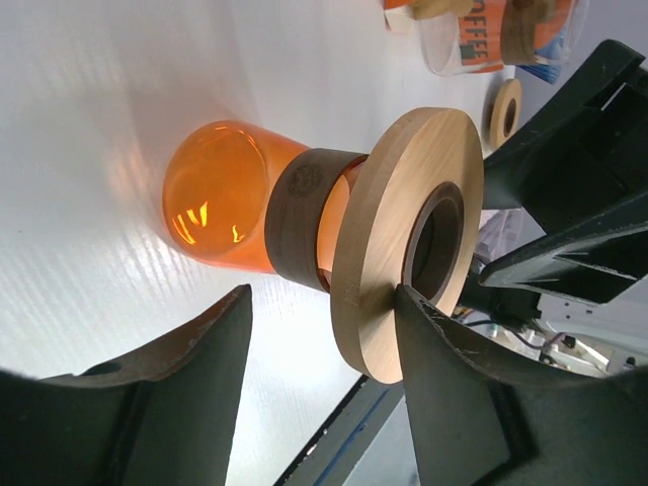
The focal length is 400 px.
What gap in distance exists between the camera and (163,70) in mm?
201

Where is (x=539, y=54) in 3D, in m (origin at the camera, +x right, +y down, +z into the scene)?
(0.198, -0.173, 0.368)

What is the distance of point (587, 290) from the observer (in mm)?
210

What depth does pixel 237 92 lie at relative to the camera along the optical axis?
0.240 meters

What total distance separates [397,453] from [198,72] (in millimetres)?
656

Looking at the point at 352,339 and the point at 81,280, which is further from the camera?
the point at 81,280

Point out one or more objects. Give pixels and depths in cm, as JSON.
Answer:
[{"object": "labelled container", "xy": [486, 41], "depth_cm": 38.6}]

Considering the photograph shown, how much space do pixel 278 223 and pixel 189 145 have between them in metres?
0.091

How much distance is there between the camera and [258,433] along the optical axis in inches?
13.35

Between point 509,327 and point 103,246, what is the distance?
58.5 centimetres

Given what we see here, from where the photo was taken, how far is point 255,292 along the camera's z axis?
29.5 centimetres

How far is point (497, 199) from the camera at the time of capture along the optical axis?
23.5 cm

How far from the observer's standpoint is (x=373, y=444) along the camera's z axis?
54.7 centimetres

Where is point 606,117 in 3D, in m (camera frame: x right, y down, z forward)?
(0.152, -0.066, 0.213)

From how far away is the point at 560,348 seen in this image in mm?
1521

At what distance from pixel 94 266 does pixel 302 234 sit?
0.114 m

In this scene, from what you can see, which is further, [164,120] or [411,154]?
[164,120]

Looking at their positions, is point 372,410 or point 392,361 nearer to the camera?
point 392,361
